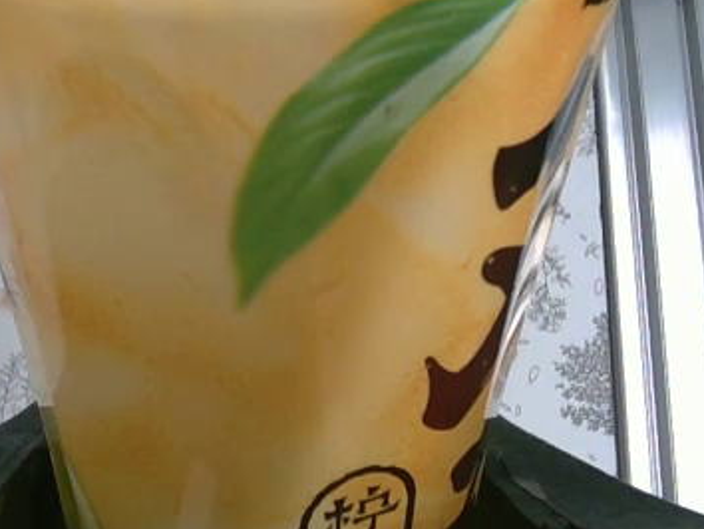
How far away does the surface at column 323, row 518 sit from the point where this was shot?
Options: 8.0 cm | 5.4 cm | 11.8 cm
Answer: 8.0 cm
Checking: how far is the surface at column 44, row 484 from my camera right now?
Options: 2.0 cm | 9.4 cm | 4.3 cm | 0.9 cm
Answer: 9.4 cm
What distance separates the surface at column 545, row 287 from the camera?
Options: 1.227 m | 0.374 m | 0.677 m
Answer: 0.374 m
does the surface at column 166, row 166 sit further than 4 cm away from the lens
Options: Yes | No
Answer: Yes
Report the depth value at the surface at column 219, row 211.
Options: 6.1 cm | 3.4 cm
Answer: 6.1 cm
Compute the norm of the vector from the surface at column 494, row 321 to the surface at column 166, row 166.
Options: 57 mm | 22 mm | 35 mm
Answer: 35 mm
